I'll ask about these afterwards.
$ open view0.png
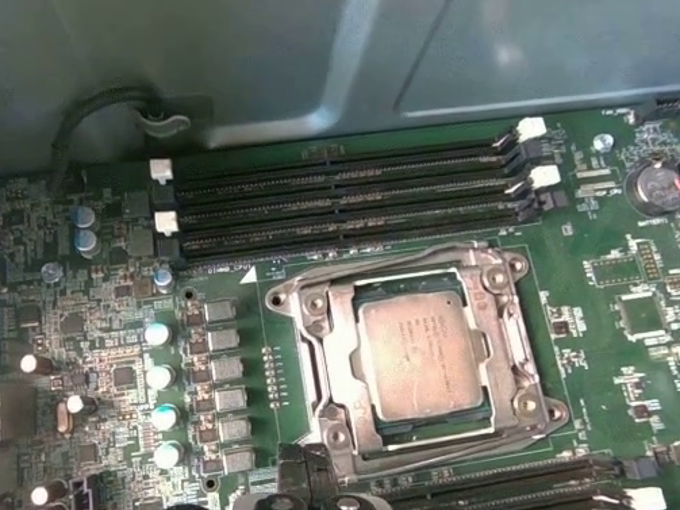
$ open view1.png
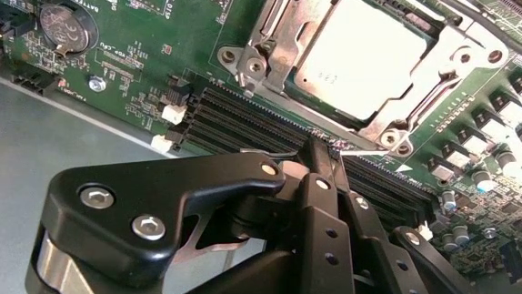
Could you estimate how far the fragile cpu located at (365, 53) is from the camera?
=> about 140 mm
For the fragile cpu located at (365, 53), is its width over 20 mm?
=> yep
